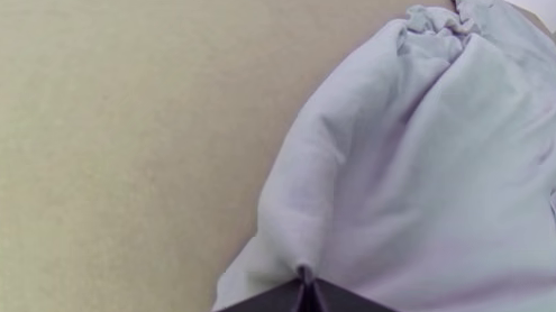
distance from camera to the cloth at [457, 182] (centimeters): 27
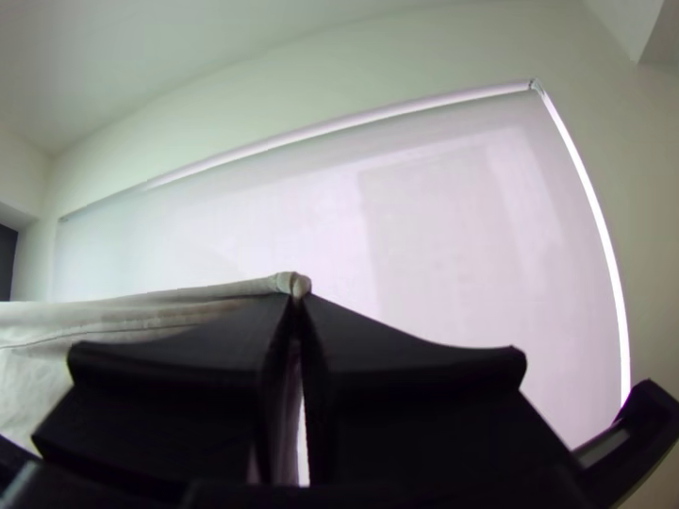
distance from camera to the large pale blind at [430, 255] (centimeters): 66
